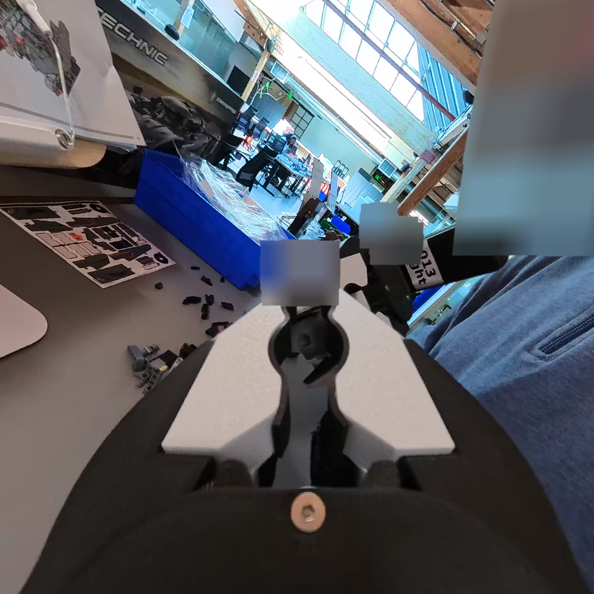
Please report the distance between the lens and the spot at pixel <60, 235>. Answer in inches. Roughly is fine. Roughly 16 inches from the viewpoint.
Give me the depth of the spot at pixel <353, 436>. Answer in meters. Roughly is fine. Approximately 0.07 meters.
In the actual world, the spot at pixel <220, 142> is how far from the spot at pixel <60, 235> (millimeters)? About 432 millimeters, straight-line.
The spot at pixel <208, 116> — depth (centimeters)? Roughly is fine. Somewhere near 63 centimeters.
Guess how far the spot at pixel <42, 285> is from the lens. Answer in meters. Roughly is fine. Depth: 0.32 meters.
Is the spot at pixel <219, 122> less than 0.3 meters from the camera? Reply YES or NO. NO
